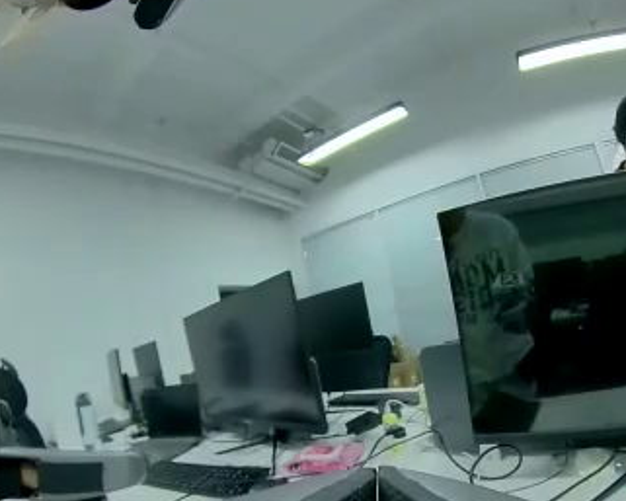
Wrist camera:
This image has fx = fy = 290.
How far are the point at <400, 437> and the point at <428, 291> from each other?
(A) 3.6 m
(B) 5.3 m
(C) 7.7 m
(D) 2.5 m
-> D
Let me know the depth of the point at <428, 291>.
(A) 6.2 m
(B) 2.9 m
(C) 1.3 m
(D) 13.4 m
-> B
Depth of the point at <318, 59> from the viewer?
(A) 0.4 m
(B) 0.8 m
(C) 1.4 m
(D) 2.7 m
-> D
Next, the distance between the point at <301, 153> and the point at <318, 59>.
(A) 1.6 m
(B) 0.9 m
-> B
